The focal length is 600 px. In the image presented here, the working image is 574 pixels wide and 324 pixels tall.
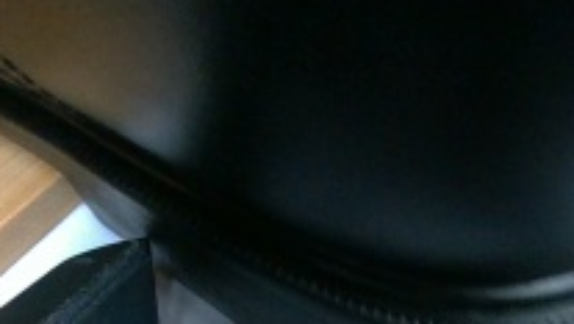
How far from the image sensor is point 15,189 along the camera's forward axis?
0.125m

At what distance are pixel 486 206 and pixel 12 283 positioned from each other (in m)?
0.096

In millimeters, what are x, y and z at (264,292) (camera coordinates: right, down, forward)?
(-3, 17, 78)

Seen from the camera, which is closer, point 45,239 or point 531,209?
point 531,209

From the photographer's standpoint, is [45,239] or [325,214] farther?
[45,239]

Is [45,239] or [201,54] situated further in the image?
[45,239]

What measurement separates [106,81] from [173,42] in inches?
0.65

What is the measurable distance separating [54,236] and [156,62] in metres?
0.074

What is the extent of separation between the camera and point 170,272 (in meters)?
0.099

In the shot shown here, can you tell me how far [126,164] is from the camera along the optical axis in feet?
0.286

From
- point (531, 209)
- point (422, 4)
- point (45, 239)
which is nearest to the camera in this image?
point (422, 4)

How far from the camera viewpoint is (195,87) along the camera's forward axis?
64 mm

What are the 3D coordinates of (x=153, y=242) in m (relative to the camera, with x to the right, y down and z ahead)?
(-0.019, 0.012, 0.093)

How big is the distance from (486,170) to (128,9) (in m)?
0.039

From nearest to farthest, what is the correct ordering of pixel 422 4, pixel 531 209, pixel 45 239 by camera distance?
pixel 422 4 → pixel 531 209 → pixel 45 239

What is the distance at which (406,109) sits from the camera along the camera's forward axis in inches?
2.06

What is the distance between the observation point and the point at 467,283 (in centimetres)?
6.8

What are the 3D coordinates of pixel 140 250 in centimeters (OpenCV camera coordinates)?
(-2.0, 1.3, 8.8)

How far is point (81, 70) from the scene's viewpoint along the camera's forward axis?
2.96 inches

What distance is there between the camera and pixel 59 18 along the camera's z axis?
0.229ft

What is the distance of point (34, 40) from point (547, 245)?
6.3cm

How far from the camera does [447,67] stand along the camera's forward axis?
0.048m

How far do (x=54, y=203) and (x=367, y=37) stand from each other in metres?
0.095
